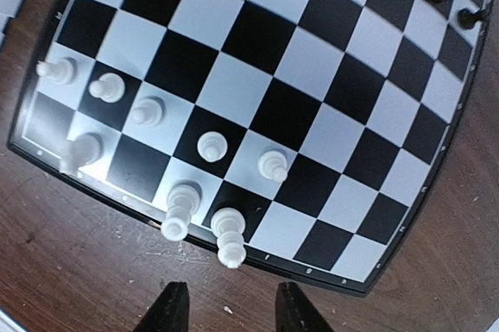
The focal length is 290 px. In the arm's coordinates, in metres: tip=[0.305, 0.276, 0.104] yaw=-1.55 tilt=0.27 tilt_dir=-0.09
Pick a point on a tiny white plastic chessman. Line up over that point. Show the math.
Tiny white plastic chessman: pixel (227, 221)
Going straight down, the gripper lands at: (228, 247)
Offset right in the picture ~ 0.000 m
Offset up in the picture ~ 0.001 m
Picture right, in the arm's axes = (cos(yaw), sin(yaw)) = (cos(-1.55), sin(-1.55)) = (0.021, -1.000)
Picture up, in the arm's axes = (-sin(yaw), cos(yaw)) = (1.000, 0.021)
Move = offset right * picture right + offset up * picture up = 0.000 * (0.021, -1.000) + 0.001 * (1.000, 0.021) = (0.001, 0.000) m
Goal = tip + move = (0.305, 0.276) + (0.001, 0.000) = (0.306, 0.276) m
Length of the move = sqrt(0.001**2 + 0.000**2) = 0.001 m
Lined up to begin with (within 0.02 m)? 0.001 < 0.02, so yes
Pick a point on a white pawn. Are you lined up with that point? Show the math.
White pawn: pixel (108, 89)
Going straight down, the gripper lands at: (228, 247)
Offset right in the picture ~ -0.060 m
Offset up in the picture ~ 0.075 m
Picture right, in the arm's axes = (cos(yaw), sin(yaw)) = (cos(-1.55), sin(-1.55)) = (0.021, -1.000)
Picture up, in the arm's axes = (-sin(yaw), cos(yaw)) = (1.000, 0.021)
Move = offset right * picture right + offset up * picture up = -0.060 * (0.021, -1.000) + 0.075 * (1.000, 0.021) = (0.074, 0.062) m
Goal = tip + move = (0.305, 0.276) + (0.074, 0.062) = (0.379, 0.338) m
Length of the move = sqrt(0.074**2 + 0.062**2) = 0.097 m
Lined up (within 0.02 m)? 0.097 >= 0.02, so no
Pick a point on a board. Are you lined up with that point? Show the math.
Board: pixel (294, 46)
Going straight down, the gripper lands at: (228, 247)
Offset right in the picture ~ 0.039 m
Offset up in the picture ~ 0.096 m
Picture right, in the arm's axes = (cos(yaw), sin(yaw)) = (cos(-1.55), sin(-1.55)) = (0.021, -1.000)
Picture up, in the arm's axes = (-sin(yaw), cos(yaw)) = (1.000, 0.021)
Move = offset right * picture right + offset up * picture up = 0.039 * (0.021, -1.000) + 0.096 * (1.000, 0.021) = (0.097, -0.037) m
Goal = tip + move = (0.305, 0.276) + (0.097, -0.037) = (0.402, 0.239) m
Length of the move = sqrt(0.097**2 + (-0.037)**2) = 0.104 m
Lined up (within 0.02 m)? 0.104 >= 0.02, so no
